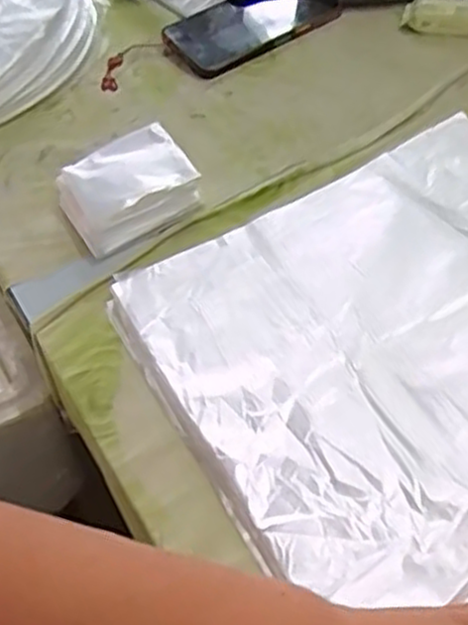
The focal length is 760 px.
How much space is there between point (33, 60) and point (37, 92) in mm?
28

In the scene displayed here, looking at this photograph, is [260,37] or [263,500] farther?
[260,37]

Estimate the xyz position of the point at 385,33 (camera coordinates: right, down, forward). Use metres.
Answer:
(0.140, -0.259, 0.678)

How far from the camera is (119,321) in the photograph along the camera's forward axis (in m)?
0.511

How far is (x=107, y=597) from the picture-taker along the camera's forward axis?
0.303 meters

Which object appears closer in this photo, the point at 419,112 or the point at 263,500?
the point at 263,500

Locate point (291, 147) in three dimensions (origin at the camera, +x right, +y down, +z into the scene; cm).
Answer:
(4.5, -13.1, 59.2)

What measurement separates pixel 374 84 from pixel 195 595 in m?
0.465

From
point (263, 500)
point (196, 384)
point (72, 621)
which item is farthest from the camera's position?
point (196, 384)

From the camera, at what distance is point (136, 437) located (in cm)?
44.9

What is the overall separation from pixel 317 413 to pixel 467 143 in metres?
0.255

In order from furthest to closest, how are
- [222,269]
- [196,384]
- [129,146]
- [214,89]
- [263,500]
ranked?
[214,89]
[129,146]
[222,269]
[196,384]
[263,500]

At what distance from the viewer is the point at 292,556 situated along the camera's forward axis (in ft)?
1.280

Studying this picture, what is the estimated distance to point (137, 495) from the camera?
1.405 feet

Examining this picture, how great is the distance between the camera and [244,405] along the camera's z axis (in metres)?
0.444

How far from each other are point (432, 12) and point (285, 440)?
17.29 inches

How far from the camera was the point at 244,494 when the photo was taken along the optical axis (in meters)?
0.412

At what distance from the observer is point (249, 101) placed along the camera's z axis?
0.638 metres

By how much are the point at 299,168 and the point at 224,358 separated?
0.598 feet

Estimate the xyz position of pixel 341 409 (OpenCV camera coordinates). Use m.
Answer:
(0.061, 0.054, 0.436)

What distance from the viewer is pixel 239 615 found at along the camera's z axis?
0.306 meters

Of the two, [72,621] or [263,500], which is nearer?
[72,621]

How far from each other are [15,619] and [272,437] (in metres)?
0.174
